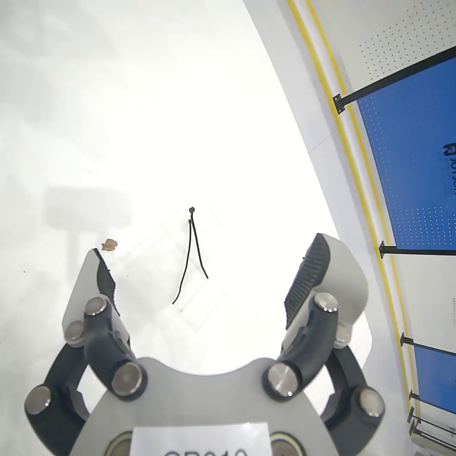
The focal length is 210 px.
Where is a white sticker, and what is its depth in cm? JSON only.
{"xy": [248, 439], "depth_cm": 4.8}
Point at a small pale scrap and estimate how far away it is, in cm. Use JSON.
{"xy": [110, 244], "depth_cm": 19.9}
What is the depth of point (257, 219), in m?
0.303
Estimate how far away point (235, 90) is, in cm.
29.2
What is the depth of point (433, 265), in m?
1.734
